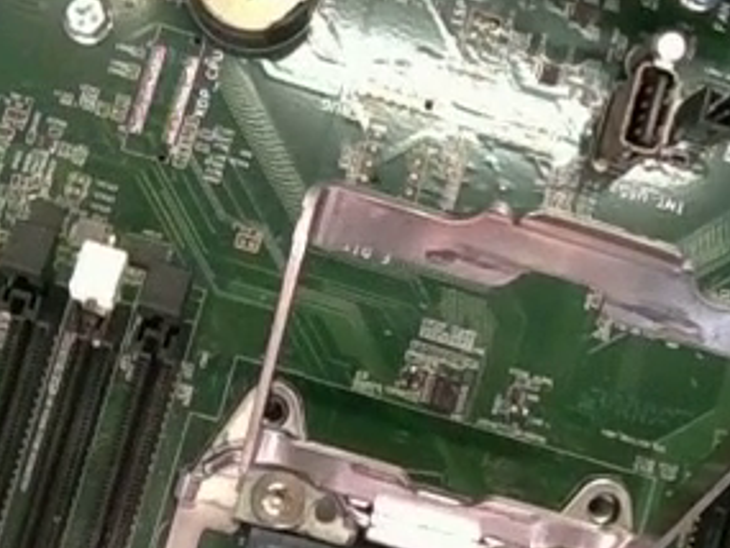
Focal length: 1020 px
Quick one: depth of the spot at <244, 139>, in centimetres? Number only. 16.7
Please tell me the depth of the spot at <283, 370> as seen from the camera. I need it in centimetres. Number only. 16.2
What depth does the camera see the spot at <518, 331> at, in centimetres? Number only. 16.6
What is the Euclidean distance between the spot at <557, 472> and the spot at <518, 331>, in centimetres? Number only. 2.4
